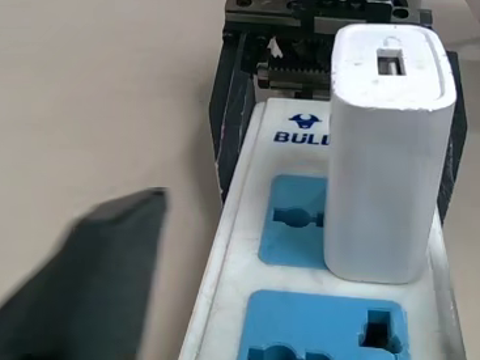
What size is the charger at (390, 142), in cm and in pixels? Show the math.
Physical size ~ 6.1 cm
Edges: (383, 282), (396, 25)
Size in the image = sqrt((396 - 383)**2 + (282 - 25)**2) = 257 px
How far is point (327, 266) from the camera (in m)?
0.12
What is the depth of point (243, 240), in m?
0.13
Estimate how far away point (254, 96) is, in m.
0.20
